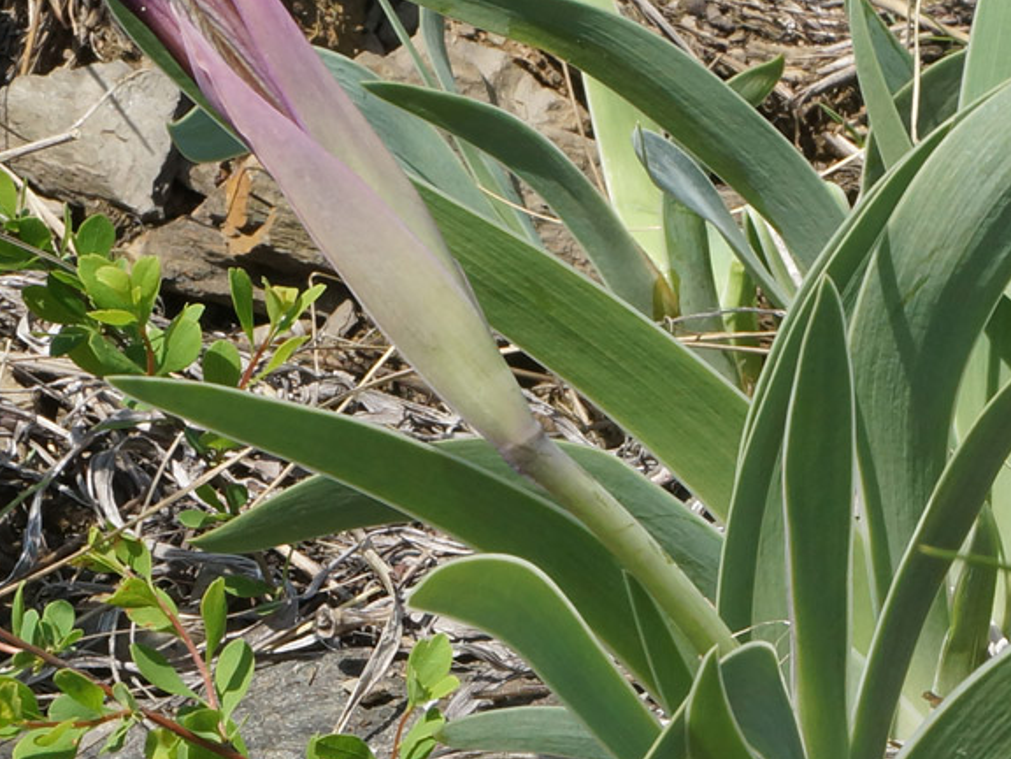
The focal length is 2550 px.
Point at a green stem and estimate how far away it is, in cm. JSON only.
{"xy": [622, 538], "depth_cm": 37.7}
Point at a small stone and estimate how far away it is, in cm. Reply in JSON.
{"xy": [93, 132], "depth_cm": 68.7}
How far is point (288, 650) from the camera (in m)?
0.59
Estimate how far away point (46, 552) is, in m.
0.60
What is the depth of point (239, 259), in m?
0.67
